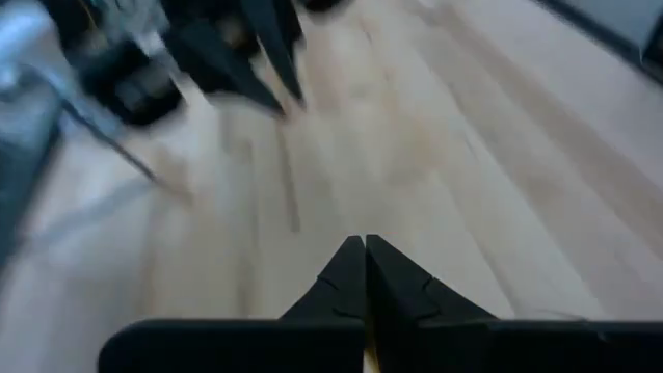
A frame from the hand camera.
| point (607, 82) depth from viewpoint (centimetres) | 27.5 |
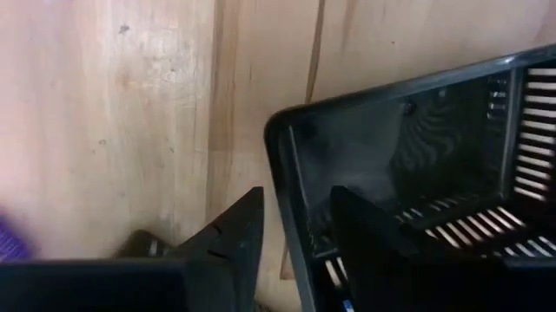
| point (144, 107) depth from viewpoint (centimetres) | 13.3 |
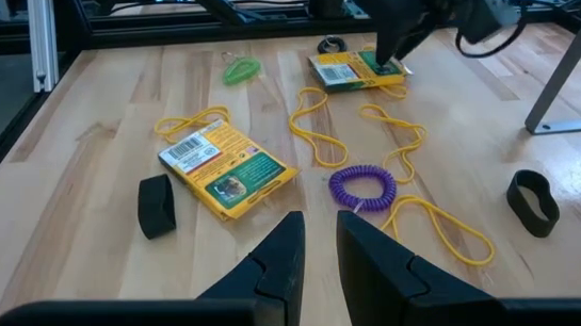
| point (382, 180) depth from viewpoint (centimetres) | 29.5 |
